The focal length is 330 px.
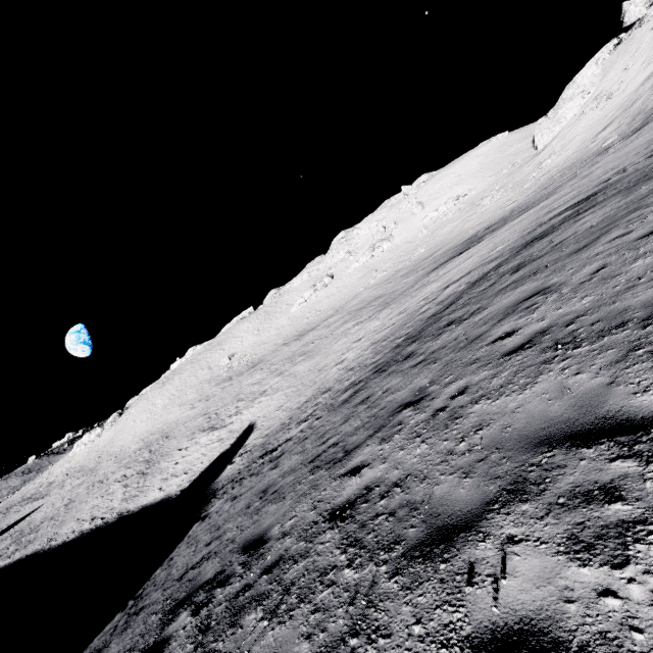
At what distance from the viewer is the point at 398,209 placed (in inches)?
3095

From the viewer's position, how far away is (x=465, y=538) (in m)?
2.92

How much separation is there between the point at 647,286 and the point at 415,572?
5.37 metres

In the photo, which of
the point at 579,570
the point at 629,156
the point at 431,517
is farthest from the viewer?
the point at 629,156

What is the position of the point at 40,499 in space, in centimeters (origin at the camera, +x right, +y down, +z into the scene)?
(-4914, 2970, 5606)

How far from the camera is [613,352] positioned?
3.94 metres

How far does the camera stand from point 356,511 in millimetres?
4715

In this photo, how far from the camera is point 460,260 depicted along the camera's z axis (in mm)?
26312

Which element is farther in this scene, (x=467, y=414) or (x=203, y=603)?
(x=203, y=603)

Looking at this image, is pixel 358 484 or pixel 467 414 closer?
pixel 467 414

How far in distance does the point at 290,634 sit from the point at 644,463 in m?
3.60

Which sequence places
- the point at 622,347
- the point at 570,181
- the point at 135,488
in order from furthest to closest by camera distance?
the point at 135,488
the point at 570,181
the point at 622,347

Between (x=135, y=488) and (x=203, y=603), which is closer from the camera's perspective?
(x=203, y=603)

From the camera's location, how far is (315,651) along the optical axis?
2.91 meters

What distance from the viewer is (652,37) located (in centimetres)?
4088

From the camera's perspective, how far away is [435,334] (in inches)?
474

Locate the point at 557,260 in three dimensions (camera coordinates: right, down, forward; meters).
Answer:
(6.71, -1.91, 9.48)

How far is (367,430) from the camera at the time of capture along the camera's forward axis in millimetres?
7727

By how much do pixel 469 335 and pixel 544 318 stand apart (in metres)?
2.43

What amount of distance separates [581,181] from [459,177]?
48702 mm

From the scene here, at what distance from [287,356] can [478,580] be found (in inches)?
1792

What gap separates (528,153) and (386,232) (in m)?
29.3

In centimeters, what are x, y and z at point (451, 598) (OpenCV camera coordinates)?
(96, 210, 252)
